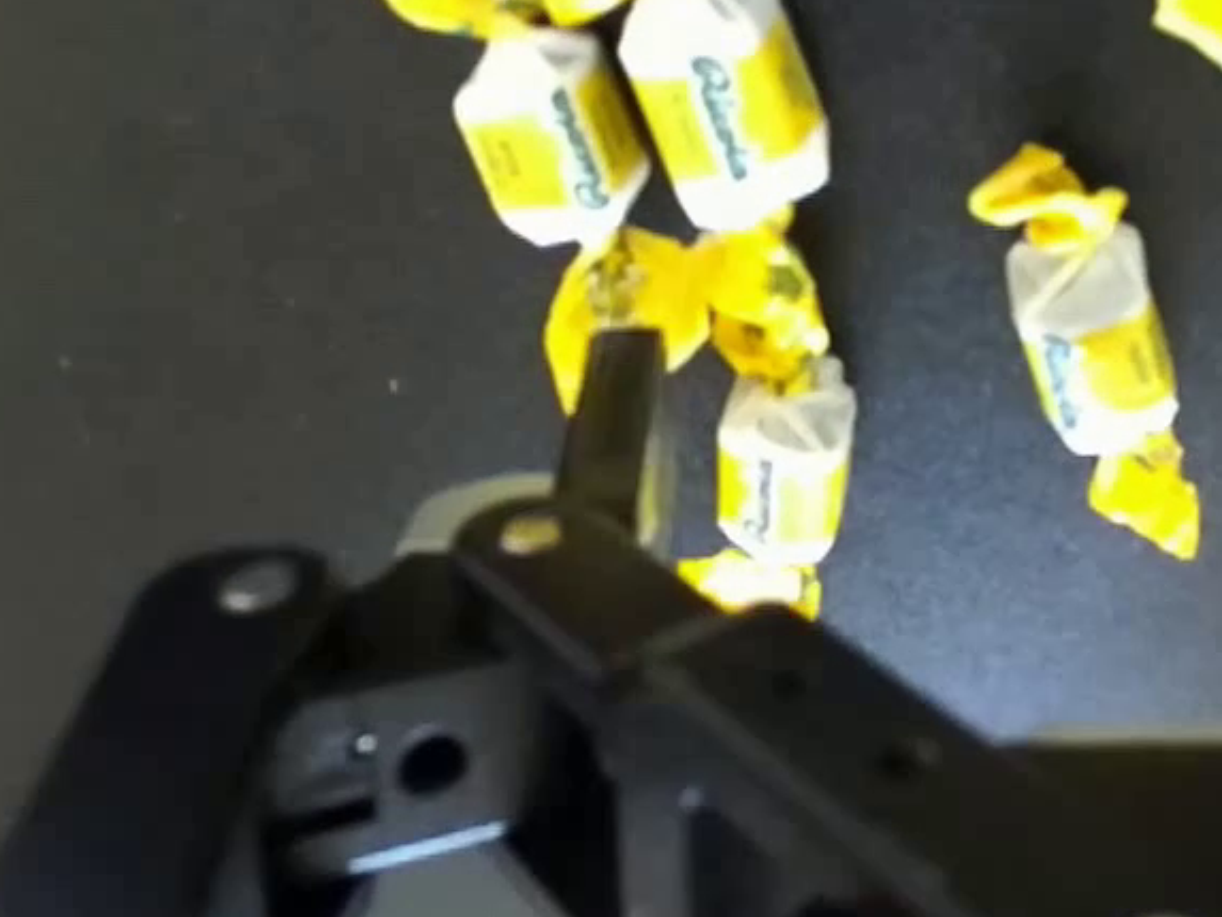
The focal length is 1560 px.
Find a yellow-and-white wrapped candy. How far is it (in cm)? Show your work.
Position in the image: (1095, 348)
Edge pixels: (1033, 380), (1163, 332)
Span in pixels = √((1163 − 1033)² + (380 − 332)²) = 139 px
Physical span ≈ 1.5 cm
Depth = focal length × physical span ÷ span in pixels = 1560 × 1.5 ÷ 139 = 16.8 cm
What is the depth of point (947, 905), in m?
0.073
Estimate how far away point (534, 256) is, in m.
0.189
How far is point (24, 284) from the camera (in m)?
0.202
